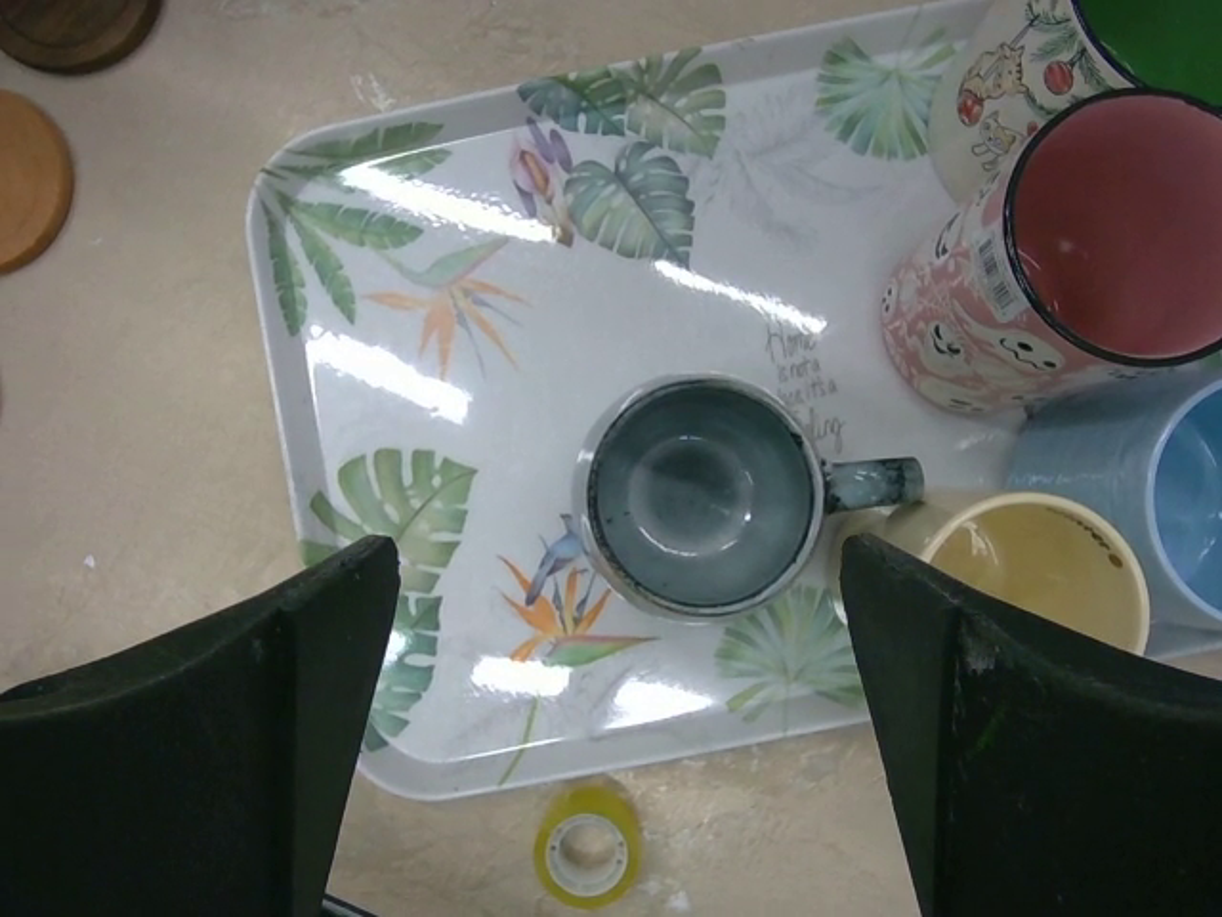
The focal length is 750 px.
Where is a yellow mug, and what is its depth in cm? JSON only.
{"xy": [1045, 554], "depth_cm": 28.0}
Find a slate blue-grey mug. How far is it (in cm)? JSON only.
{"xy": [707, 491], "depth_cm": 33.2}
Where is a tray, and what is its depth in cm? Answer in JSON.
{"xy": [482, 266], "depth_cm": 34.7}
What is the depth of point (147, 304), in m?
0.356
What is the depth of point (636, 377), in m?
0.342
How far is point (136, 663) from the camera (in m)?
0.085
